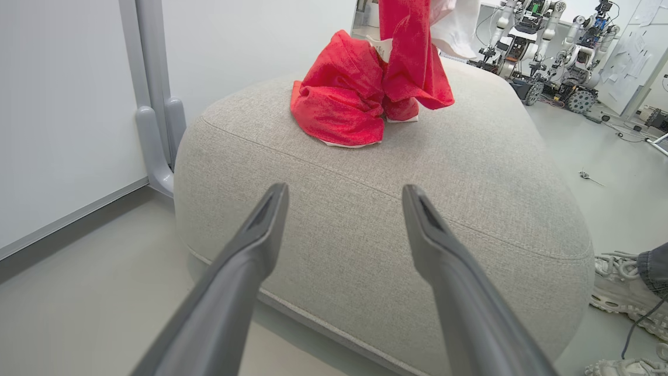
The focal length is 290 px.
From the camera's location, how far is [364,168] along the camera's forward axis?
0.311m

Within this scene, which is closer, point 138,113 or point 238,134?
point 238,134

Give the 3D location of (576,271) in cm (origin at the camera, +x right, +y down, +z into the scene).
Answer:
(22.8, 7.9, 26.1)

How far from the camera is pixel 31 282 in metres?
0.435

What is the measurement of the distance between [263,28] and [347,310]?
0.718m

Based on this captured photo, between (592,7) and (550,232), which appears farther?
(592,7)

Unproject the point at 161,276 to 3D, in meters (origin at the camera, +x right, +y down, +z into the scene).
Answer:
(-0.297, 0.152, 0.495)

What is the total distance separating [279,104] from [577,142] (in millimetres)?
1905

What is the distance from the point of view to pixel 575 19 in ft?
6.722

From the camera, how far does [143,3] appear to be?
461 millimetres

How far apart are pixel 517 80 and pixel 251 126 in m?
2.334

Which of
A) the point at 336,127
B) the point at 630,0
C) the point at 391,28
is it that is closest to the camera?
the point at 391,28

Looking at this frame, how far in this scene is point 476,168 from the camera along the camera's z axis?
0.318 meters

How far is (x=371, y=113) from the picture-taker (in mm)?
317

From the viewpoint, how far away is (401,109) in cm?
33.9

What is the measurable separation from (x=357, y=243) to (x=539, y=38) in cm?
236.5

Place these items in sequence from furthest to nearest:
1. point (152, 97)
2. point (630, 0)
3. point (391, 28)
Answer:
point (630, 0) → point (152, 97) → point (391, 28)

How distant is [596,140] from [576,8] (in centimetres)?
118.7

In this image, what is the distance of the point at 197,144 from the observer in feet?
1.178

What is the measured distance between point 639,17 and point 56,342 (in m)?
3.563

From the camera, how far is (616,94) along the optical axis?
2.183 m

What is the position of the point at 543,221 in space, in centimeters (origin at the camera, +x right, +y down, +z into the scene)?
(20.8, 3.4, 27.9)

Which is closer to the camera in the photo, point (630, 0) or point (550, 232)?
point (550, 232)
